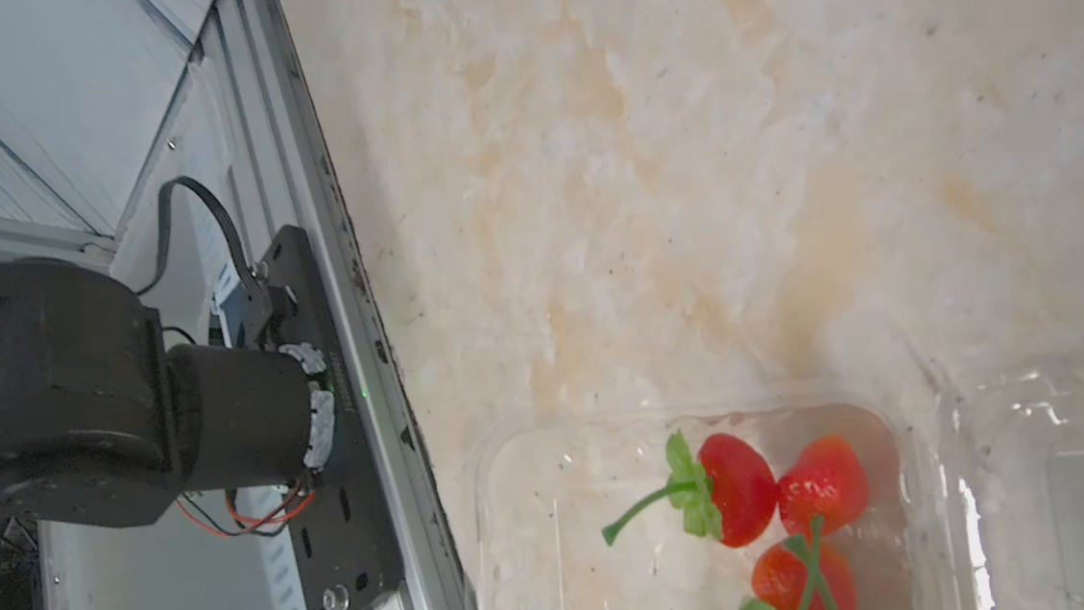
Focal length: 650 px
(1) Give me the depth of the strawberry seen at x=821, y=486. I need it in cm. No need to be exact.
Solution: approximately 16 cm
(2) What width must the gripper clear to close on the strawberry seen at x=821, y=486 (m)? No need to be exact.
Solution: approximately 0.02 m
